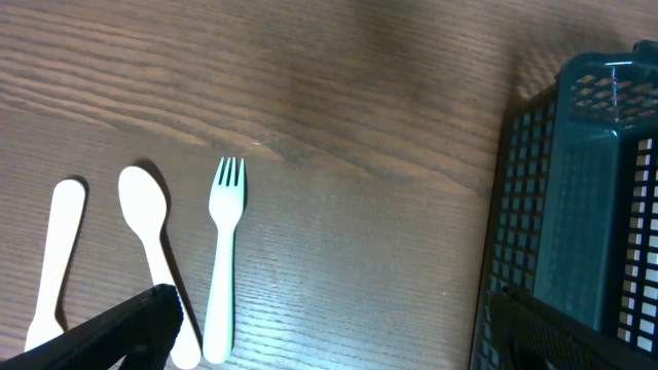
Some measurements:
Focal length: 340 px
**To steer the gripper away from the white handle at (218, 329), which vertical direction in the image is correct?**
up

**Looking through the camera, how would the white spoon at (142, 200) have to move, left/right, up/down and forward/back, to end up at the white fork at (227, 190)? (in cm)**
right by 6.6 / up by 0.8 / forward by 0.1

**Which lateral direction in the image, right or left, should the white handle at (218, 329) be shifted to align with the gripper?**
right

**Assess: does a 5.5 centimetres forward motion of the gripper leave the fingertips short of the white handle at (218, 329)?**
Yes.

